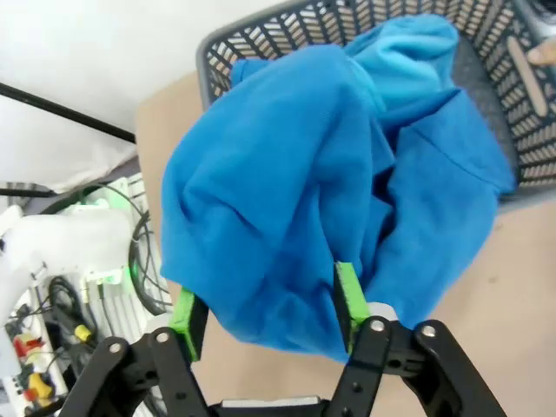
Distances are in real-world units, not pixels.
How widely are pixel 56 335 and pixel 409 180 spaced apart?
935mm

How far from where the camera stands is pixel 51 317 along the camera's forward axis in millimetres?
677

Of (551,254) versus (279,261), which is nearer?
(279,261)

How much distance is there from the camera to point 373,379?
78 mm

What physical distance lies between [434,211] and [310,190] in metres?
0.08

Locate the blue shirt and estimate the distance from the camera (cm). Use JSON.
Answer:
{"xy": [286, 173], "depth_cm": 14.6}

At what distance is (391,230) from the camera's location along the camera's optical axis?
0.18 meters

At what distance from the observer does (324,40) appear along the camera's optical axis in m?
0.30

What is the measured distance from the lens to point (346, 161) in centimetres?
14.8

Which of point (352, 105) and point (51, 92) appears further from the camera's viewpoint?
point (51, 92)

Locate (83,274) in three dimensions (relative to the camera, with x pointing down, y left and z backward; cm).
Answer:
(10.8, 36.6, -51.1)

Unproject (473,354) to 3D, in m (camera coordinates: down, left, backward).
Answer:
(0.161, -0.228, -0.297)

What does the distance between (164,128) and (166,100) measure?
0.144ft

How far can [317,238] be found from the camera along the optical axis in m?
0.16

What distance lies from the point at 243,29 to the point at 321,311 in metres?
0.25

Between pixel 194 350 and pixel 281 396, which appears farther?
pixel 281 396

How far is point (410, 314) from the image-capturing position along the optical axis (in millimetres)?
173

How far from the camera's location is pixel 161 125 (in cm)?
42.6
